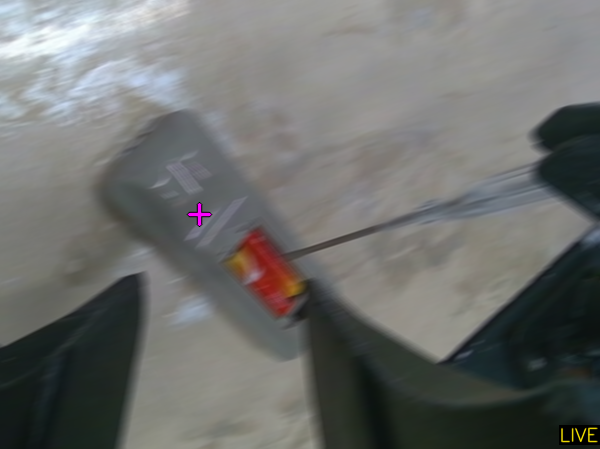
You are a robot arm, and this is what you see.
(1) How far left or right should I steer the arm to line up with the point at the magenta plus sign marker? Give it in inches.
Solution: Looks like 0.4 in left.
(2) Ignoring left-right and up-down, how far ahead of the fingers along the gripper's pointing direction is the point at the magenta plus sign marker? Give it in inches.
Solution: That'd be 1.8 in.
